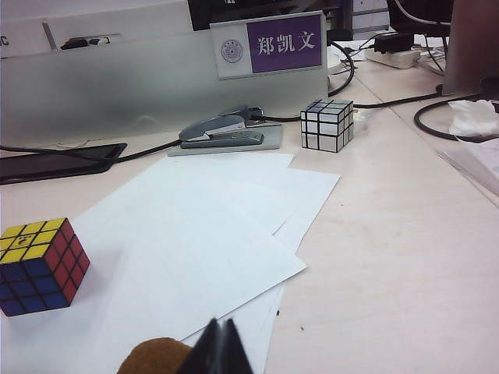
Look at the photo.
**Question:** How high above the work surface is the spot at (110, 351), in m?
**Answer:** 0.000 metres.

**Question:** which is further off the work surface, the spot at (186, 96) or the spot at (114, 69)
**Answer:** The spot at (114, 69).

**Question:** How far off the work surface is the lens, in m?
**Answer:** 0.227 metres.

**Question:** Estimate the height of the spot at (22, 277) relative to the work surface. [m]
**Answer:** 0.041 metres.

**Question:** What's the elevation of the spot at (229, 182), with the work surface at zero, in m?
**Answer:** 0.000 metres.

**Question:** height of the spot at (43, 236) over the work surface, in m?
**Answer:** 0.058 metres.

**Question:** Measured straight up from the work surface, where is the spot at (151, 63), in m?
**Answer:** 0.122 metres.

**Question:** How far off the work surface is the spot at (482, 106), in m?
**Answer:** 0.029 metres.

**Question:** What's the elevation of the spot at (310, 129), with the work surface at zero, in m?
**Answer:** 0.030 metres.

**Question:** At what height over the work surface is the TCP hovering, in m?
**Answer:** 0.149 metres.

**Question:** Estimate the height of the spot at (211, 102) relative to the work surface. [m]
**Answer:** 0.044 metres.

